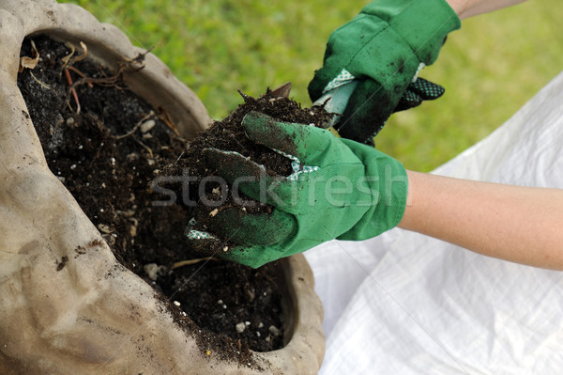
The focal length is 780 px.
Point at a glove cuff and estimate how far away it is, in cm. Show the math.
Location: (384, 191)
Endpoints: (376, 235), (382, 152)
Span in the image = √((382 − 376)² + (235 − 152)²) = 83 px
True span ≈ 8.6 cm
Depth = focal length × true span ÷ span in the image = 780 × 8.6 ÷ 83 = 80.8 cm
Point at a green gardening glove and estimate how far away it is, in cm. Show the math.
Location: (308, 193)
Endpoints: (208, 219), (405, 181)
Span in the image = √((405 − 208)² + (219 − 181)²) = 201 px
True span ≈ 19.7 cm
Depth = focal length × true span ÷ span in the image = 780 × 19.7 ÷ 201 = 76.4 cm
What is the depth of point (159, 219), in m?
0.91
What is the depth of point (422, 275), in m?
0.97
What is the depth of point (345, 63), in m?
0.90
